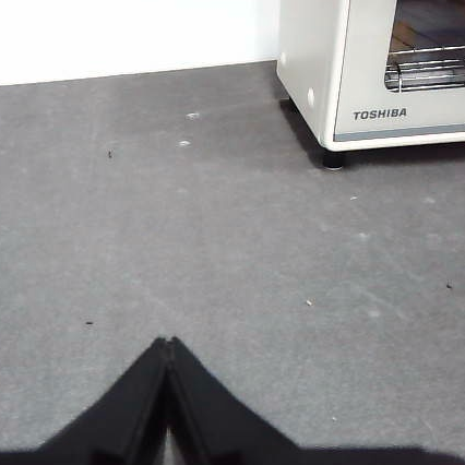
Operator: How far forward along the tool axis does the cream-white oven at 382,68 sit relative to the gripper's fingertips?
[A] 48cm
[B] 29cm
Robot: [B]
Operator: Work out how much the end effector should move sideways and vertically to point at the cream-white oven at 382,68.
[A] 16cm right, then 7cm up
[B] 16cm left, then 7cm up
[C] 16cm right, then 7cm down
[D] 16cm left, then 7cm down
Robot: [A]
